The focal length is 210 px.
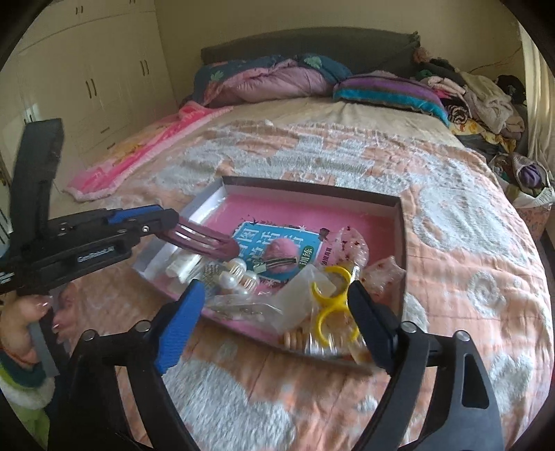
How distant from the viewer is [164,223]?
167 mm

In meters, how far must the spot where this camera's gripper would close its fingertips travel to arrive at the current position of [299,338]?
0.066

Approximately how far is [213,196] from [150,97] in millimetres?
2653

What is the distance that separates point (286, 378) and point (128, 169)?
0.771m

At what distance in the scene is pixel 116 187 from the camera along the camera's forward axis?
528 millimetres

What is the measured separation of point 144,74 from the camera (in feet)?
5.599

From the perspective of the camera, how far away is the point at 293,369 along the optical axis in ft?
0.533

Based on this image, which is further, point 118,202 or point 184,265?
point 118,202

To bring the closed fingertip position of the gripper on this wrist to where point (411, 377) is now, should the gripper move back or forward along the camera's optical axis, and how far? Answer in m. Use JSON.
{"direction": "back", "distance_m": 0.088}

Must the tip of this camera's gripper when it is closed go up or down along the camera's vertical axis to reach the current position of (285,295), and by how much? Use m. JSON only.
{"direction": "down", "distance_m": 0.030}

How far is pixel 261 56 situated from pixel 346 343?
222.2 cm

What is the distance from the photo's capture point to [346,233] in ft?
0.712

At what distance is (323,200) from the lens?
313 millimetres

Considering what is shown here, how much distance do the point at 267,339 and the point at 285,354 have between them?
0.89 inches

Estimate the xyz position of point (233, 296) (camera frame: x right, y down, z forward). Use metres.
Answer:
(-0.043, 0.072, 0.209)

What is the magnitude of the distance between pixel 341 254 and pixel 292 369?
0.122 m

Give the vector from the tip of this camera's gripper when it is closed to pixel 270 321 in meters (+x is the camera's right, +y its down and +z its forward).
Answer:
(-0.007, 0.056, 0.066)

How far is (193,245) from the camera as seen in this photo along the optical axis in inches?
7.76

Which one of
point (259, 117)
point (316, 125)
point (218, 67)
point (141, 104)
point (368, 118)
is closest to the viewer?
point (316, 125)

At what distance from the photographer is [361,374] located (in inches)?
5.75

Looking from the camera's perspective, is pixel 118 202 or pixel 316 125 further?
pixel 316 125

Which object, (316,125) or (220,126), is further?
(220,126)

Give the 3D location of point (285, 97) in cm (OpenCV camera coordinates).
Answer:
(5.8, -76.7, 109.3)

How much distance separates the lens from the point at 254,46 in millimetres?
1506

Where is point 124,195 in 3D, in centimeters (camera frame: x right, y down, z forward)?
(-41.0, -8.7, 46.7)

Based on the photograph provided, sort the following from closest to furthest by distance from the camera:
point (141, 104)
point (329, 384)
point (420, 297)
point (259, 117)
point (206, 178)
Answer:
point (329, 384), point (420, 297), point (206, 178), point (259, 117), point (141, 104)

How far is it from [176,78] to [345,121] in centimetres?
258.9
